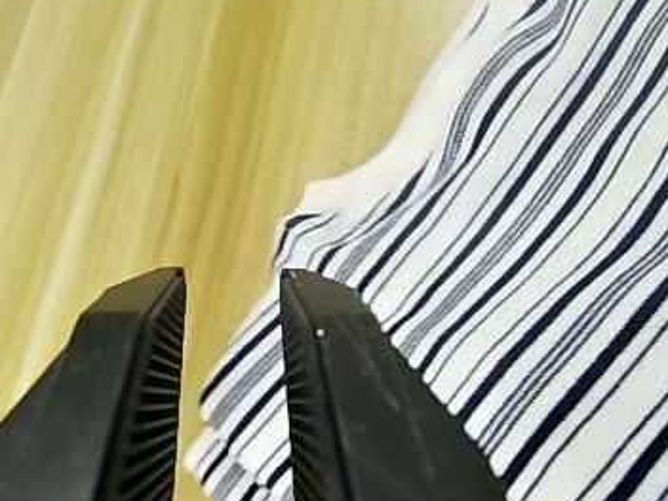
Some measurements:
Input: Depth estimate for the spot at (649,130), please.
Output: 18.8 cm
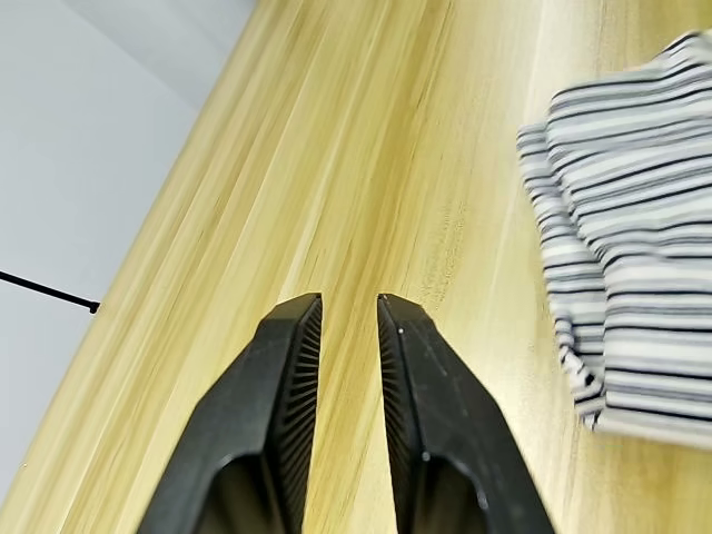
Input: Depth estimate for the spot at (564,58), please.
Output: 25.3 cm
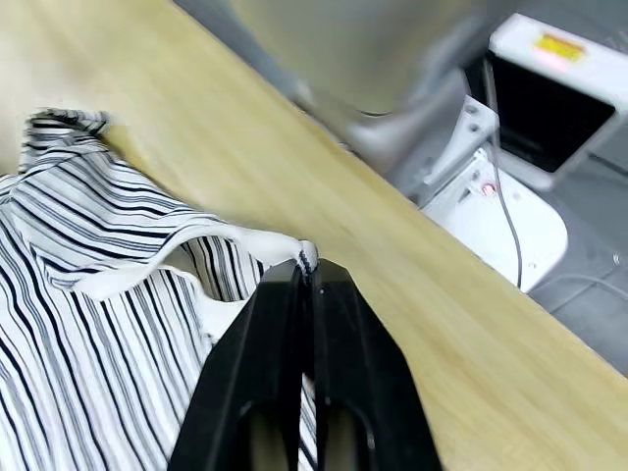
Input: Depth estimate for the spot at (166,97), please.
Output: 25.0 cm
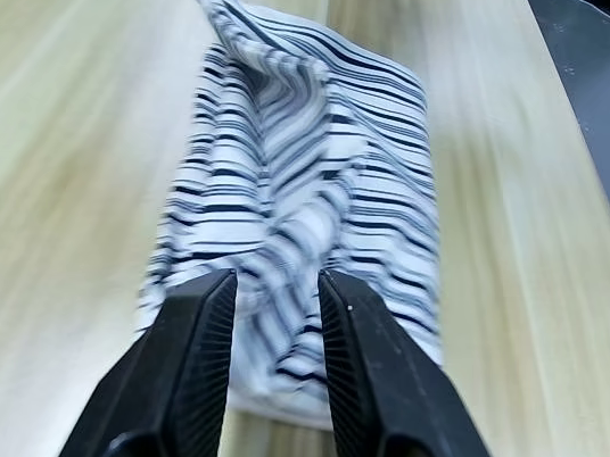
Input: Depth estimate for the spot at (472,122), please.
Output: 28.3 cm
